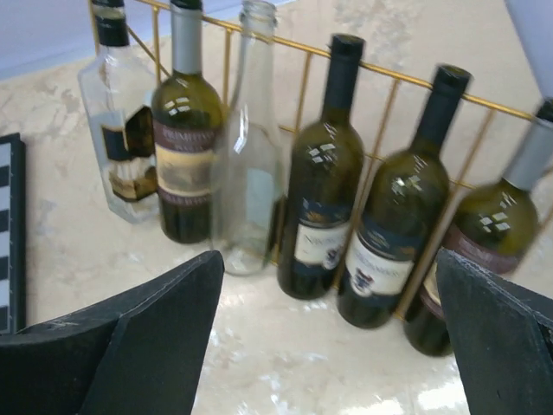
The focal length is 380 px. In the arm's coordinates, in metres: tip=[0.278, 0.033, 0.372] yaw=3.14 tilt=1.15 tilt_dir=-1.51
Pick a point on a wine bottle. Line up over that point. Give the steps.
Wine bottle: at (327, 155)
Where the gripper would land: (365, 322)
Gap right in the picture: about -0.023 m
Gap up in the picture: about 0.139 m
Picture right, in the arm's axes = (cos(yaw), sin(yaw)) = (cos(3.14), sin(3.14)) = (-1.000, 0.002)
Picture up, in the arm's axes = (-sin(yaw), cos(yaw)) = (-0.002, -1.000)
Move = gap right * picture right + gap up * picture up = -0.023 * (-1.000, 0.002) + 0.139 * (-0.002, -1.000) = (0.023, -0.139) m
Target = tip + move = (0.278, 0.033) + (0.023, -0.139) = (0.301, -0.106) m
Length of the move = sqrt(0.023^2 + (-0.139)^2) = 0.141 m
Lined up to begin with (within 0.02 m)? 0.141 >= 0.02, so no
